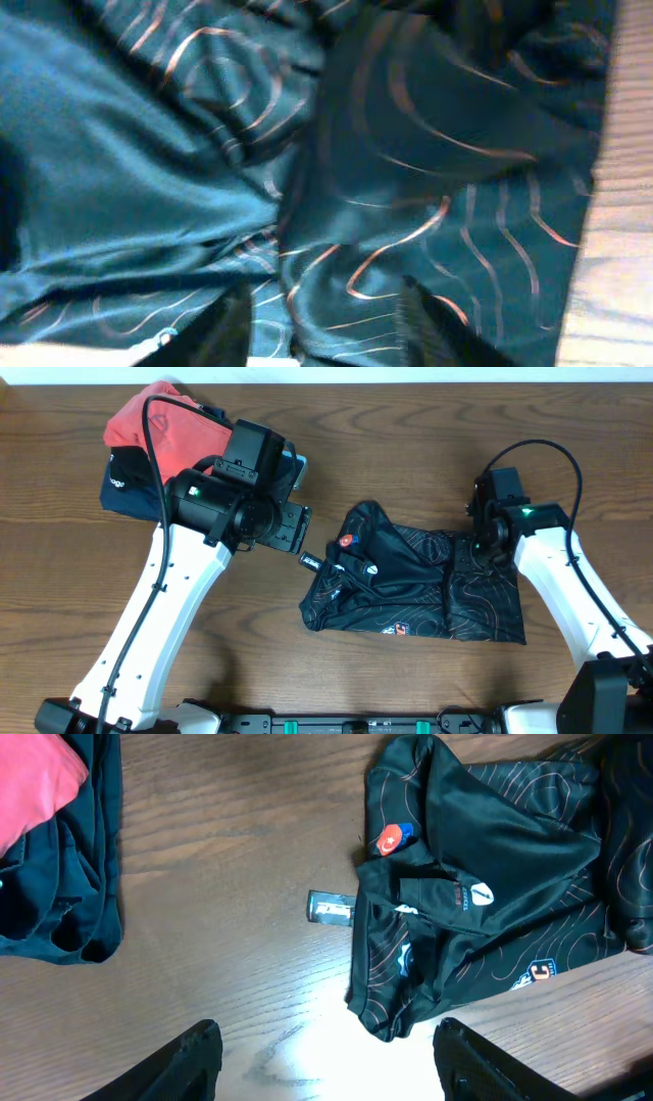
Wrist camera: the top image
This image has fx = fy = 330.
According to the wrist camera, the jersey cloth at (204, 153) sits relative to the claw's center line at 13 mm up.
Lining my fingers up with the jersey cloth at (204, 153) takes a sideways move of 63 mm left.
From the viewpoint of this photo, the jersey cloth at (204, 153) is 174 mm away.
